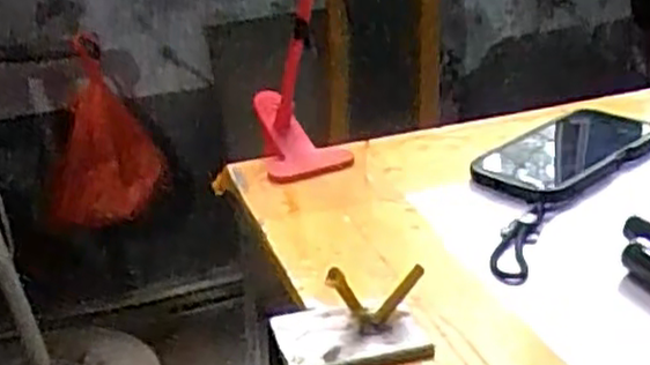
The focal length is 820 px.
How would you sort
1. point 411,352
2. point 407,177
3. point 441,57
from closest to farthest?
point 411,352, point 407,177, point 441,57

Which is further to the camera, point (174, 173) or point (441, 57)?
point (441, 57)

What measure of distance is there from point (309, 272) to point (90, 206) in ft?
3.68

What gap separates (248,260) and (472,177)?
3.467ft

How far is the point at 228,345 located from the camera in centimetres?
156.8

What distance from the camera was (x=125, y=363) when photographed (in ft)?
4.98

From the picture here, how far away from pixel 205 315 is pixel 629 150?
1.14 meters

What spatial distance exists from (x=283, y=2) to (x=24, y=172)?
61.1cm

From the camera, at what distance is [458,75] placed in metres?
1.97

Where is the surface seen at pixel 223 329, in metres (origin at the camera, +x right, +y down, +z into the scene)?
(-0.198, 0.288, 1.598)

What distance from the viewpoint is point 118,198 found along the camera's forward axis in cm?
155.3

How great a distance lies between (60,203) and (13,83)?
0.809ft

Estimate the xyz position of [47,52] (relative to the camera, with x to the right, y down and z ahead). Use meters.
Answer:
(-0.513, -0.241, 1.505)

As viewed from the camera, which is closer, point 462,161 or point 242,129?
point 462,161

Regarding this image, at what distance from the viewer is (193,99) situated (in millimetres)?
1619

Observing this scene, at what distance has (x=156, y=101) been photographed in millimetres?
1626

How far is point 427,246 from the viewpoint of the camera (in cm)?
55.8

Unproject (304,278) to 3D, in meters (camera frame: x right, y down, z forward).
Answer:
(-0.013, 0.061, 0.522)

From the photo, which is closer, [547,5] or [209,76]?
[209,76]

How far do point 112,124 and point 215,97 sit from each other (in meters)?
0.22

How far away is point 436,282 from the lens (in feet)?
1.74

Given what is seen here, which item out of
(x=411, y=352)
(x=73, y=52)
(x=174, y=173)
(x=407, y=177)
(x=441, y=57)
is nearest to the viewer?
(x=411, y=352)

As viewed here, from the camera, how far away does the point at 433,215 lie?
589 mm
